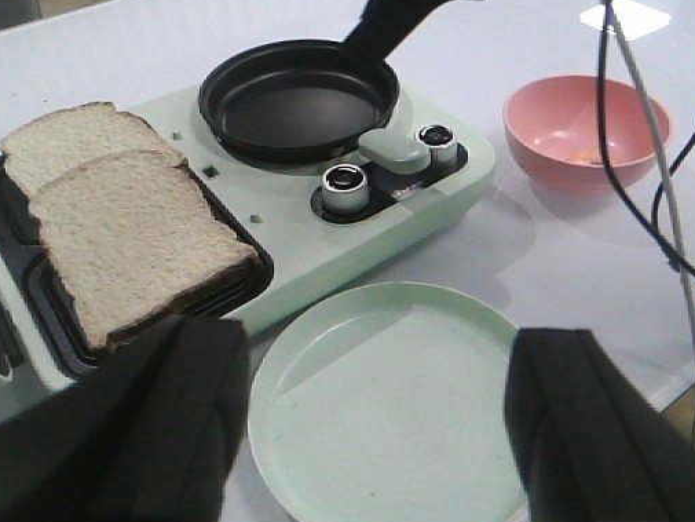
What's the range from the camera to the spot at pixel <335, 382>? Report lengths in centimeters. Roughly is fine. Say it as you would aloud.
forty-four centimetres
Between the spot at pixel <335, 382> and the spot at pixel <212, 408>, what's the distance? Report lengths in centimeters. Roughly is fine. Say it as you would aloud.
thirty-five centimetres
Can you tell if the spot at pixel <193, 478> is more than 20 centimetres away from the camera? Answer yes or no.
no
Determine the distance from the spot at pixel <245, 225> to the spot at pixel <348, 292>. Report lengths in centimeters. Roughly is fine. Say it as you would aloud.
nine centimetres
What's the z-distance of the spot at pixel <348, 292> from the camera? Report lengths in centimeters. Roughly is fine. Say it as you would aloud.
forty-seven centimetres
